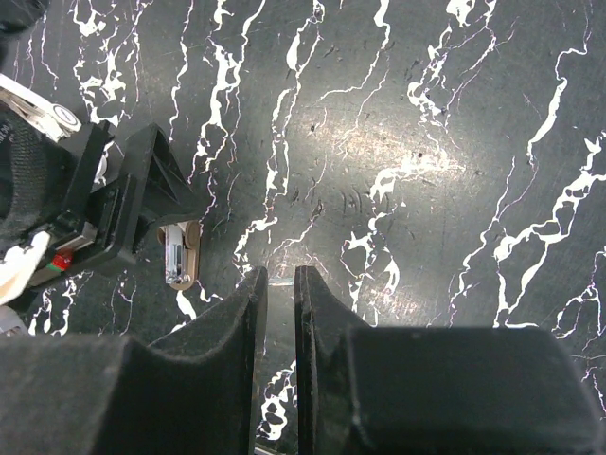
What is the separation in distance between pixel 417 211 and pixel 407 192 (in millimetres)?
17

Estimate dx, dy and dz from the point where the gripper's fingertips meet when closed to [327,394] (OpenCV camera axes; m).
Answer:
(0.011, 0.006, -0.097)

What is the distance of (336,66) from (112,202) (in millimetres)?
195

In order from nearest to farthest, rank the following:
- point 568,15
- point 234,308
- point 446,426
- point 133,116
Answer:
point 446,426 < point 234,308 < point 568,15 < point 133,116

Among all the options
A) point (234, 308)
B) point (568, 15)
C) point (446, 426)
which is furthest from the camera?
point (568, 15)

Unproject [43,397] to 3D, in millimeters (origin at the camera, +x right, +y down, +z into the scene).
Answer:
(-21, 14, 30)

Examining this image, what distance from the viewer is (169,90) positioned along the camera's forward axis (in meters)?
0.31

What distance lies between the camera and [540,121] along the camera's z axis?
27.3 cm

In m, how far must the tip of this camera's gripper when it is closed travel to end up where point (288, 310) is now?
0.18

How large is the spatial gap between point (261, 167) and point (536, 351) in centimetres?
28.9

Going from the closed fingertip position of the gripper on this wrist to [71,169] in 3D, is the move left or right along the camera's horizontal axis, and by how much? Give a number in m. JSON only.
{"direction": "left", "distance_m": 0.111}

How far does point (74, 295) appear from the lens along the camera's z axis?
0.35 metres

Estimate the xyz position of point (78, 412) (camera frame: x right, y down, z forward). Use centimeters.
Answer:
(-1.8, 1.5, 3.0)

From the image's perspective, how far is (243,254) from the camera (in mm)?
322

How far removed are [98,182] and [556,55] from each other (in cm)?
38.3

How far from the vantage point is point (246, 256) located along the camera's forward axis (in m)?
0.32

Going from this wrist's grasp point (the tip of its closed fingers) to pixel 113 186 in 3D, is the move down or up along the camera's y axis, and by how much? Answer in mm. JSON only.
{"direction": "up", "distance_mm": 41}

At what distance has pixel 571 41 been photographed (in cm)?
26.3

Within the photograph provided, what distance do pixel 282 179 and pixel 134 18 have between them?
18.4 cm

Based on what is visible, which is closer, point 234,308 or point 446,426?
point 446,426

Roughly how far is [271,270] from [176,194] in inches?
4.18

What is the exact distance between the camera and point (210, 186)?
319mm

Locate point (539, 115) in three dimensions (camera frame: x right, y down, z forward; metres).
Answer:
(0.174, -0.086, 0.273)

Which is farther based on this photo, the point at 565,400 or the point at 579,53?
the point at 579,53

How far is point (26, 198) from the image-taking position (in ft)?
0.56

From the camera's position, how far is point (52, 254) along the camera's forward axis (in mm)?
178
